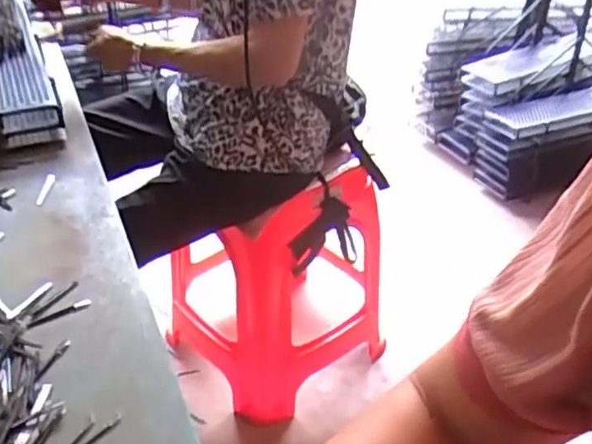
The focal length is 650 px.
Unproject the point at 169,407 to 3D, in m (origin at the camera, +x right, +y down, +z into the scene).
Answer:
(-0.112, 0.164, 0.558)

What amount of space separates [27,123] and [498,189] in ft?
5.111

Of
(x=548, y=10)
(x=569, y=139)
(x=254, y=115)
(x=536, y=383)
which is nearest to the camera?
(x=536, y=383)

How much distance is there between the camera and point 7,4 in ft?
4.320

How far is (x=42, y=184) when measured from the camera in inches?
34.86

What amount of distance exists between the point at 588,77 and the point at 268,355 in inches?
61.23

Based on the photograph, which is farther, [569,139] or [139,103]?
[569,139]

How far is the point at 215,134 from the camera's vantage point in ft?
3.459

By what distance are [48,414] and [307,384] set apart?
0.844 m

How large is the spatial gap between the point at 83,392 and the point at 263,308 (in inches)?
27.24

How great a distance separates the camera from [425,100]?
253.8 centimetres

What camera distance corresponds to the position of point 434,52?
2.435 meters

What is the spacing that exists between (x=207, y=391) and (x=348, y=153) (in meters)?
0.597

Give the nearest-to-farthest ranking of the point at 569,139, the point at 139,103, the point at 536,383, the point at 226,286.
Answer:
the point at 536,383 → the point at 139,103 → the point at 226,286 → the point at 569,139

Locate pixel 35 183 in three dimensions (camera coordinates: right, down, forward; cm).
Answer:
(-35.5, -5.1, 88.5)

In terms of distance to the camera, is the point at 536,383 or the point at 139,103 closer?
the point at 536,383

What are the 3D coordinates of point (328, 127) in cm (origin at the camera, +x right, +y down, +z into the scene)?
(5.5, -15.8, 113.3)

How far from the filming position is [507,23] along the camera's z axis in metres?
2.397

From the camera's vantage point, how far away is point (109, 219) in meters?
0.810

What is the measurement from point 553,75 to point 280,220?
1.378 m

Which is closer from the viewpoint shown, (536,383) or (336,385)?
(536,383)

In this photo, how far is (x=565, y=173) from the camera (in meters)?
2.062

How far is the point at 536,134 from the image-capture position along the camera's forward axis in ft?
6.471
